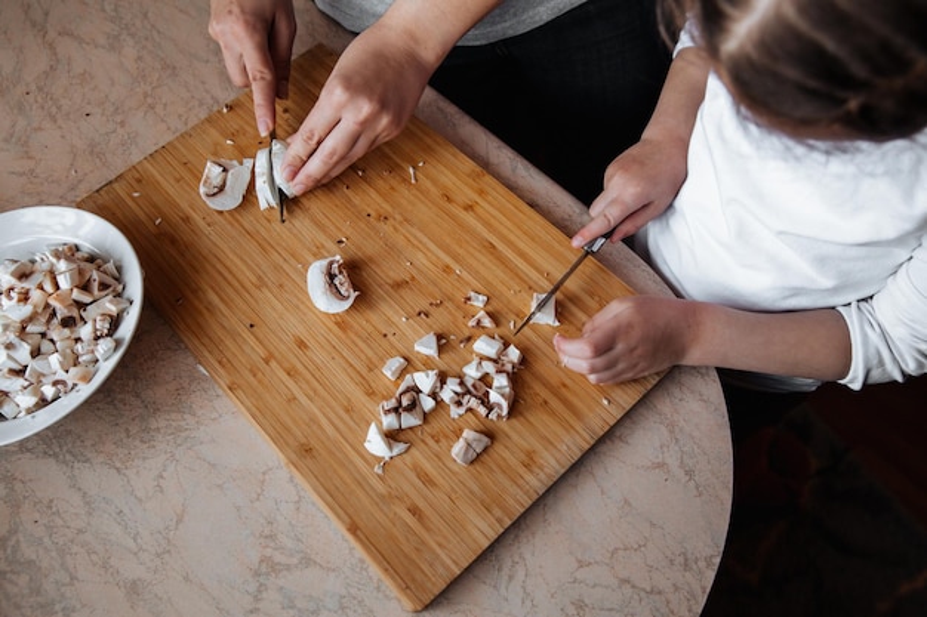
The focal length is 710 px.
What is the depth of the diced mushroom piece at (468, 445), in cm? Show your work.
Endpoints: (482, 432), (458, 464)
Physical span ≈ 4.1 cm
Span in pixels = √((482 - 458)² + (464 - 432)²) = 40 px
Distance = focal length × physical span / span in pixels = 710 × 4.1 / 40 = 72.8 cm
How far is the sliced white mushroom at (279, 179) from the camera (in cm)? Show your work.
Endpoints: (265, 145), (271, 208)
Physical span ≈ 8.0 cm
Span in pixels = √((271 - 265)² + (208 - 145)²) = 63 px
Distance = focal length × physical span / span in pixels = 710 × 8.0 / 63 = 90.2 cm
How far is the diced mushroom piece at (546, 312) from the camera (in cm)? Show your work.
Endpoints: (543, 294), (543, 325)
Physical span ≈ 3.7 cm
Span in pixels = 325 - 294 = 31 px
Distance = focal length × physical span / span in pixels = 710 × 3.7 / 31 = 84.7 cm
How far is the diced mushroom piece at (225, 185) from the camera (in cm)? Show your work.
Endpoints: (199, 184), (249, 184)
Physical span ≈ 6.4 cm
Span in pixels = 249 - 199 = 50 px
Distance = focal length × physical span / span in pixels = 710 × 6.4 / 50 = 90.9 cm
